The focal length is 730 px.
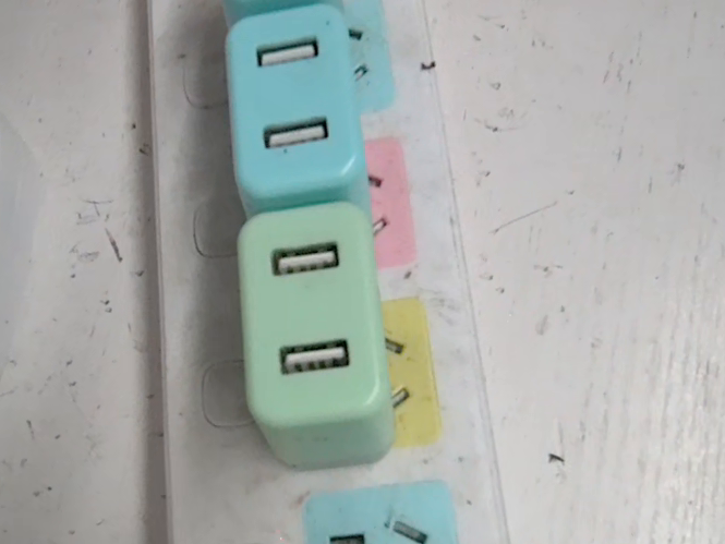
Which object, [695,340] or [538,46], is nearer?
[695,340]

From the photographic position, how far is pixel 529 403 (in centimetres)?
20.2

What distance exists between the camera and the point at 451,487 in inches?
6.50

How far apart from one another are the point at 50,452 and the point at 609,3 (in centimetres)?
21.1

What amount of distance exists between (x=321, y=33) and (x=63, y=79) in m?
0.13

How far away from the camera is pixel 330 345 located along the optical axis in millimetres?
133

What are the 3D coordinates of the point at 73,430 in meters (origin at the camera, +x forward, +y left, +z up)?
(0.203, 0.084, -0.043)

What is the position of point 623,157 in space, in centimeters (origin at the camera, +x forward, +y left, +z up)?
(22.7, -7.4, 2.9)

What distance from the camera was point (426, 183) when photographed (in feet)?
0.63

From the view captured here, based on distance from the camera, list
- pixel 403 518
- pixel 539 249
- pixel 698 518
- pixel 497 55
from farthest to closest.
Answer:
pixel 497 55 → pixel 539 249 → pixel 698 518 → pixel 403 518

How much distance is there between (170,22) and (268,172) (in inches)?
3.65

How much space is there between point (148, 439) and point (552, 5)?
17.5 centimetres

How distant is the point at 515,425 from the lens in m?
0.20

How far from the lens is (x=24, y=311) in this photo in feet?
0.71

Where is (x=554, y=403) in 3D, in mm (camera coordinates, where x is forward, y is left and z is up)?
(202, -51, -34)

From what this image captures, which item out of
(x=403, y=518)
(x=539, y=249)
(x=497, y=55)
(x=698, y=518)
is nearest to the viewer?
(x=403, y=518)

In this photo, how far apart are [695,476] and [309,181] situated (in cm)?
12.6

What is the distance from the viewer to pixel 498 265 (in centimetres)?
21.7

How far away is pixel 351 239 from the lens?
5.47 inches

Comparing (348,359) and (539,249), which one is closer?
(348,359)

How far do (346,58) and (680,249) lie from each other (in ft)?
0.38

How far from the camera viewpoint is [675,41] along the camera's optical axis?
24.1 centimetres
